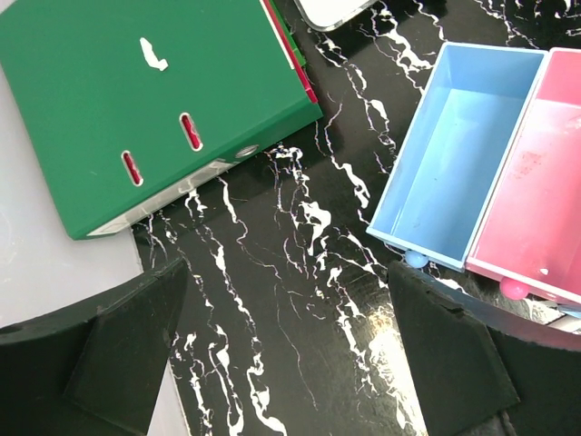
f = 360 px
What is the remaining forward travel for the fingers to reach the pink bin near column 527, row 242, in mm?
100 mm

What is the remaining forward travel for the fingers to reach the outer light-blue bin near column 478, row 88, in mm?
222 mm

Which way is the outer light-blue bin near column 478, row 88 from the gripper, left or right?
right

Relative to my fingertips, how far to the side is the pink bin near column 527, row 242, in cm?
right 20.4 cm

